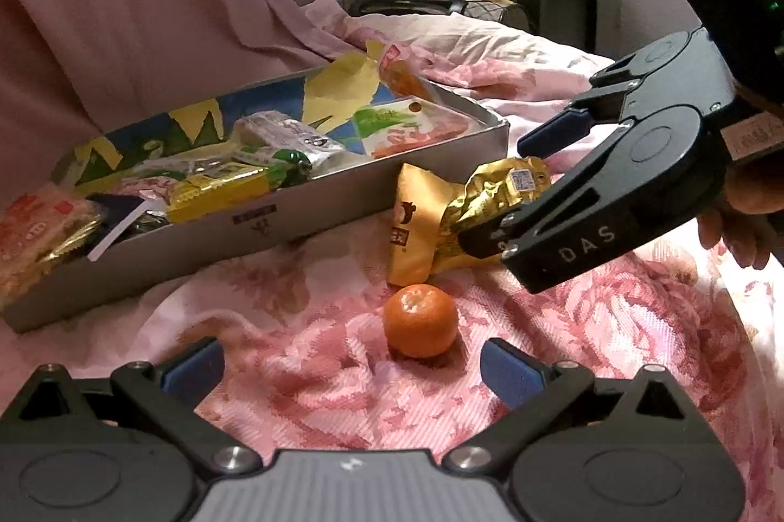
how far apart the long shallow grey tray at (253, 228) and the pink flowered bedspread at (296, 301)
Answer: 0.047 meters
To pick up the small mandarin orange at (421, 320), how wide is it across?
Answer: 0.034 meters
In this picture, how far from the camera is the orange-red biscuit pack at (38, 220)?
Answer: 0.182 meters
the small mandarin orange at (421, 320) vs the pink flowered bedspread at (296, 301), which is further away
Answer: The pink flowered bedspread
